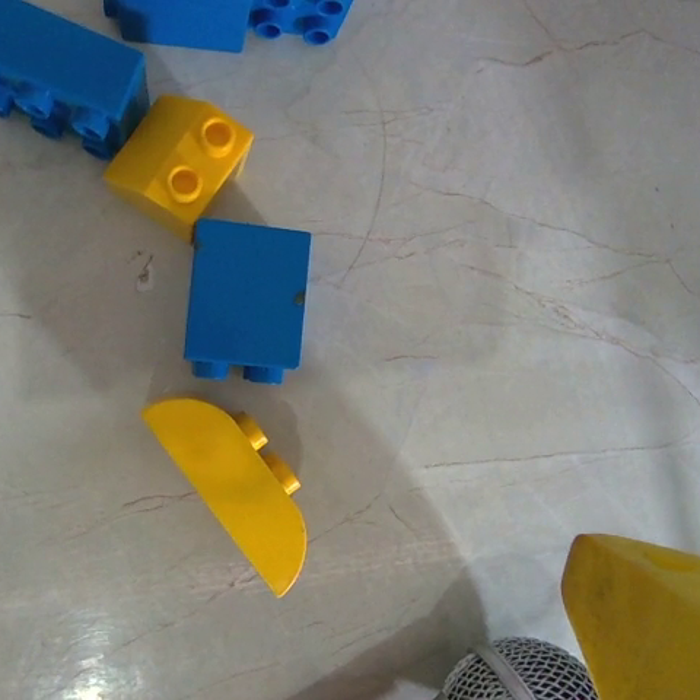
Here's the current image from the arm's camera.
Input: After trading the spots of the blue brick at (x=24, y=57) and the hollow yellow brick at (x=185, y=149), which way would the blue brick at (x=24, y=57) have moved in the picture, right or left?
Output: right
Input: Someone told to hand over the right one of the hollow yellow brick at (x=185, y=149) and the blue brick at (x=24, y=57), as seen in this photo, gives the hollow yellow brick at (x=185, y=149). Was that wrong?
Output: no
